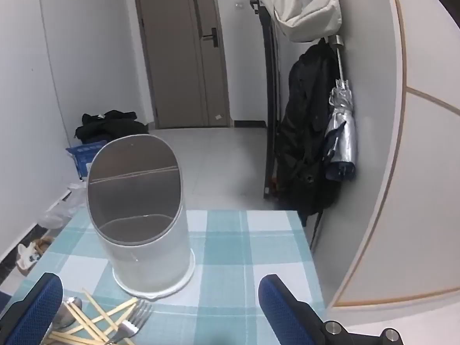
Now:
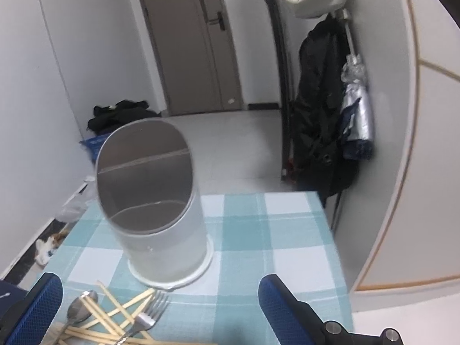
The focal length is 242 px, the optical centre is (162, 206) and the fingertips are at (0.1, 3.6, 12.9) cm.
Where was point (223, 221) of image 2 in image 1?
[206, 235]
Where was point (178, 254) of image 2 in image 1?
[162, 266]
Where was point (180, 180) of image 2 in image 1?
[168, 195]
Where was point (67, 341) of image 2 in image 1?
out of view
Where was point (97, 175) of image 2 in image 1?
[87, 186]
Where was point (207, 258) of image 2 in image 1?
[190, 270]
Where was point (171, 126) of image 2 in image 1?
[163, 143]
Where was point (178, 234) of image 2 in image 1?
[163, 246]
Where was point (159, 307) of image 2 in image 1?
[142, 316]
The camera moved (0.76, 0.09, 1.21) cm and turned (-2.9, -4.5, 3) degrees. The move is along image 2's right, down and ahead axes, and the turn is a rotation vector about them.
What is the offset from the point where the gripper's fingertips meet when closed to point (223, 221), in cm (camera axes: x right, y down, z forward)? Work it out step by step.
Same point in image 1: (206, 235)
Lens distortion: small
Without the rotation = (206, 235) rotated by (2.9, 4.5, -3) degrees = (227, 220)
Parallax in x = 227 − 223 = 4 px, too small to triangulate
Estimated depth ≈ 37.0 cm
Right of the camera ≈ 9.5 cm
Down from the camera ≈ 2.3 cm
Offset = (right, down, depth) − fingertips = (9.5, 2.3, 37.0) − (0.1, 3.6, 12.9) = (9.4, -1.3, 24.1) cm
Between the fingers? no
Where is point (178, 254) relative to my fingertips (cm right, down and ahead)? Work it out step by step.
Same point in image 1: (162, 266)
Lens distortion: small
Without the rotation = (162, 266) rotated by (2.9, 4.5, -3) degrees = (184, 253)
Parallax in x = 184 − 178 = 6 px, too small to triangulate
Estimated depth ≈ 25.7 cm
Right of the camera = (x − centre x) × depth / focal length = (178 − 162) × 25.7 / 242 = 1.7 cm
Down from the camera = (y − centre y) × depth / focal length = (254 − 206) × 25.7 / 242 = 5.1 cm
Offset = (right, down, depth) − fingertips = (1.7, 5.1, 25.7) − (0.1, 3.6, 12.9) = (1.6, 1.5, 12.8) cm
Between the fingers? no
